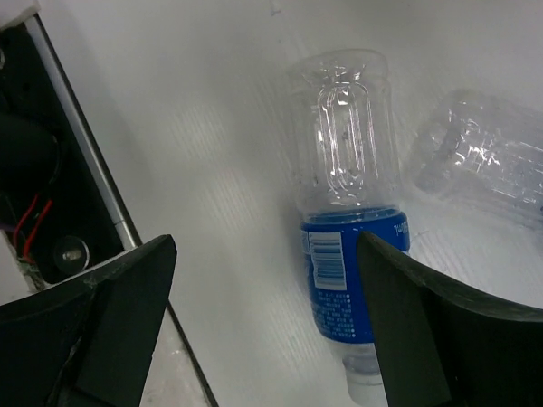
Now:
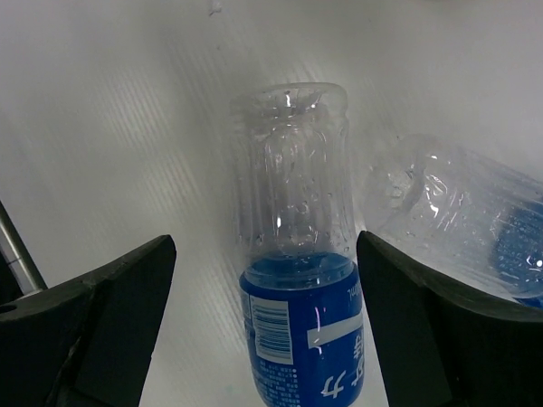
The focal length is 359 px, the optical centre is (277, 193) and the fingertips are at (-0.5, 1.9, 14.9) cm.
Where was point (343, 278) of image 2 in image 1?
[390, 216]
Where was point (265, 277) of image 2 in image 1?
[321, 214]
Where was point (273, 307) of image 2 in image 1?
[328, 238]
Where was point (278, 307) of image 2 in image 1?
[332, 237]
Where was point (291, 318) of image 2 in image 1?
[344, 247]
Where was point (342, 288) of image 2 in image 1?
[389, 224]
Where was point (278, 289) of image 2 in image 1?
[332, 224]
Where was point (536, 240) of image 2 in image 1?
out of view
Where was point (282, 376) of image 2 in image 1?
[337, 302]
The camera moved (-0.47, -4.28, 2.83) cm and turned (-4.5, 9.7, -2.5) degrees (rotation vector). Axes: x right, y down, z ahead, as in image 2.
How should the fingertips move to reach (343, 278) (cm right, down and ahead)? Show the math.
Same point in image 1: (390, 216)
Lens distortion: small
Without the rotation = (390, 216) rotated by (4.5, -9.7, 2.5) degrees = (325, 191)
Shift in y = 191 - 278 = -87 px
Pixels from centre = 191 - 193 = -2 px
Depth = (focal length · move down - pixels from centre · move ahead) / shift = (359 · (-4.28) - (-2) · 2.83) / (-87) = (-1536.52 - (-5.66)) / (-87) = -1530.86 / (-87) = 17.6 cm
Right of the camera = (x - centre x) · depth / focal length = (343 - 277) · 17.6 / 359 = 3.2 cm
Down from the camera = (y - centre y) · depth / focal length = (278 - 193) · 17.6 / 359 = 4.2 cm
Offset = (right, down, depth) - fingertips = (3.2, 4.2, 17.6) - (-0.5, 1.9, 14.9) = (3.7, 2.3, 2.7) cm
Between the fingers? no
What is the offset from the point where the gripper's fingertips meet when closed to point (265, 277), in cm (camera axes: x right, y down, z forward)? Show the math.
Same point in image 1: (321, 214)
Lens distortion: small
Without the rotation = (321, 214) rotated by (4.5, -9.7, 2.5) degrees = (260, 186)
Shift in y = 186 - 277 = -91 px
Pixels from centre = 186 - 193 = -7 px
Depth = (focal length · move down - pixels from centre · move ahead) / shift = (359 · (-4.28) - (-7) · 2.83) / (-91) = (-1536.52 - (-19.81)) / (-91) = -1516.71 / (-91) = 16.7 cm
Right of the camera = (x - centre x) · depth / focal length = (265 - 277) · 16.7 / 359 = -0.6 cm
Down from the camera = (y - centre y) · depth / focal length = (277 - 193) · 16.7 / 359 = 3.9 cm
Offset = (right, down, depth) - fingertips = (-0.6, 3.9, 16.7) - (-0.5, 1.9, 14.9) = (-0.1, 2.0, 1.8) cm
Between the fingers? no
